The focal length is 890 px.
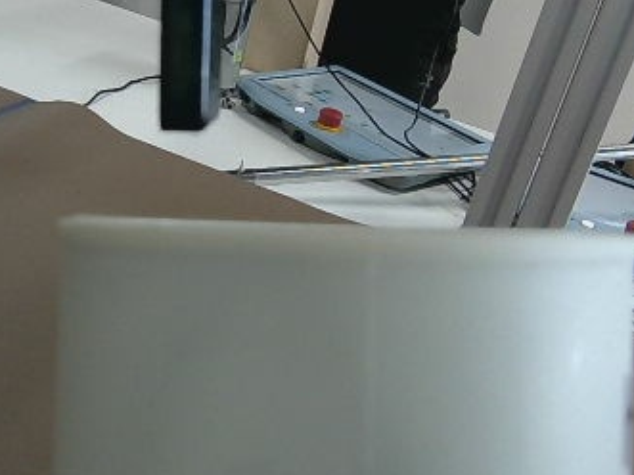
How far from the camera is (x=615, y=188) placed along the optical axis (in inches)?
44.23

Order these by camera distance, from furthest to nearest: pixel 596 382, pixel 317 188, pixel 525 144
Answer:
pixel 317 188 → pixel 525 144 → pixel 596 382

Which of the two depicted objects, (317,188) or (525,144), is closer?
(525,144)

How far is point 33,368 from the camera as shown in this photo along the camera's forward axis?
430 mm

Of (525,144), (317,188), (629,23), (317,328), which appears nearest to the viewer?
(317,328)

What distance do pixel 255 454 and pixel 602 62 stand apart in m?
0.501

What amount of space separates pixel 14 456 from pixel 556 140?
374mm

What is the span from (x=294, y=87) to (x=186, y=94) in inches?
38.80

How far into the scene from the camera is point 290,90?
1.164 metres

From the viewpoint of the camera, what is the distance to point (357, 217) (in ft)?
3.029

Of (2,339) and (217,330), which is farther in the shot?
(2,339)

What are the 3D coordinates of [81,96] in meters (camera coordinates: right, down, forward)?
(-0.284, -0.169, 1.040)

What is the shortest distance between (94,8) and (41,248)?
3.173ft

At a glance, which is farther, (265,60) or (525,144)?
(265,60)

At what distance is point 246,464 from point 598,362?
1.84 inches

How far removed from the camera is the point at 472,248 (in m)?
0.095

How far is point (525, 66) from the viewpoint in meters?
0.560

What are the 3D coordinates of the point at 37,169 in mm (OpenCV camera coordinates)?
(-200, -48, 617)

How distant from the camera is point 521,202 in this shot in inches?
23.31

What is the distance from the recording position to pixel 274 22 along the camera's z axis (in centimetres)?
126.1

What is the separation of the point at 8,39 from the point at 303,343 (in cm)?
117.6

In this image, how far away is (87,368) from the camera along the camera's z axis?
0.104 metres

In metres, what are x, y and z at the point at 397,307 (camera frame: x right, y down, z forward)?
(0.008, 0.007, 0.093)
